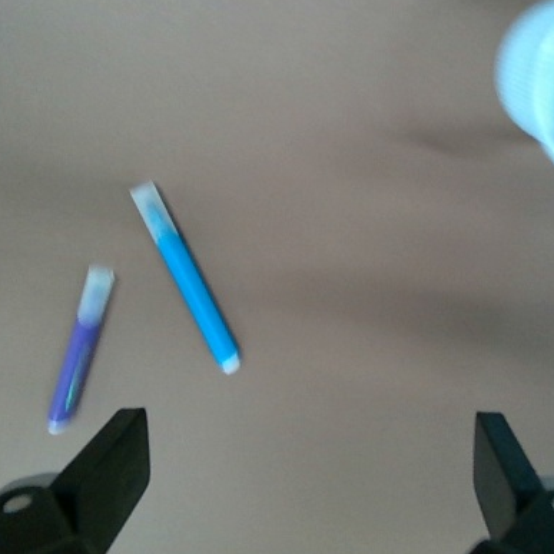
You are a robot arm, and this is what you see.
Ranked by vertical place in the image, with rank 1 nearest the top edge, which of the bright blue felt-tip marker located at column 145, row 193 or the purple marker located at column 98, row 287 has the higher-numbered rank?

the purple marker

To blur out the purple marker located at column 98, row 287 for privacy, which half of the image can stay sharp, right or left?

right

To slide the purple marker located at column 98, row 287 away from the centre of the photo, which side of it should you push on, left or right?

right

In image coordinates where y increases downward, which object has the smaller y value: the purple marker located at column 98, row 287 or the bright blue felt-tip marker located at column 145, row 193?

the bright blue felt-tip marker

